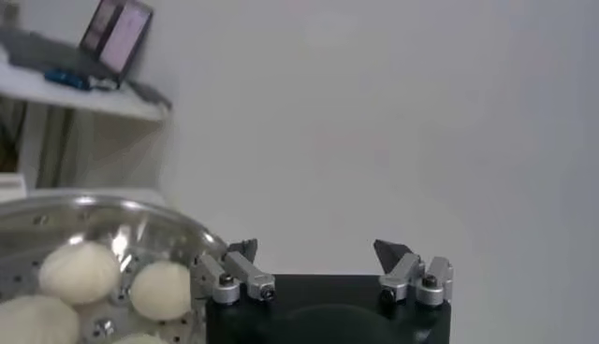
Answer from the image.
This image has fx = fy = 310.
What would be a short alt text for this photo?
Gripper beside a metal pan of white buns

How far would I have to move to get from pixel column 278, row 196 to the steamer at column 94, row 210 in a straight line, in centimetres?
35.4cm

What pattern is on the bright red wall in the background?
None; the wall is plain pale grey.

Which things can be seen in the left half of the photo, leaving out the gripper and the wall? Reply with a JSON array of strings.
["perforated metal pan", "round white bun-like items", "white shelf", "dark device with a lit screen"]

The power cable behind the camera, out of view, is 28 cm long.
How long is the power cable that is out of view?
The power cable is 28 cm long.

